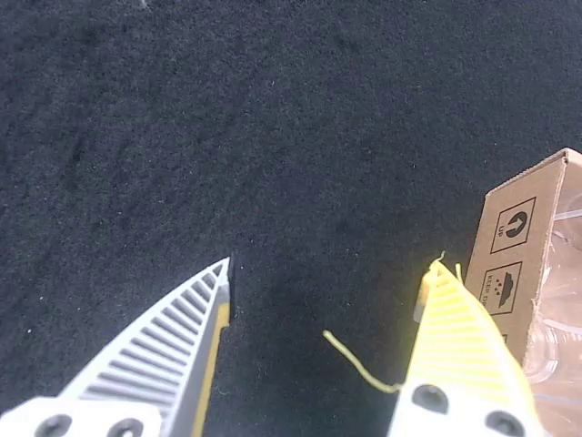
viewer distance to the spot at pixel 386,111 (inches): 8.9
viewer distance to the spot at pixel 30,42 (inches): 8.0
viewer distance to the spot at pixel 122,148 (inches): 7.6
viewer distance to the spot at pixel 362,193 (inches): 8.2
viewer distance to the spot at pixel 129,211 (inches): 7.2
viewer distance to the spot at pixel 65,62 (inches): 8.0
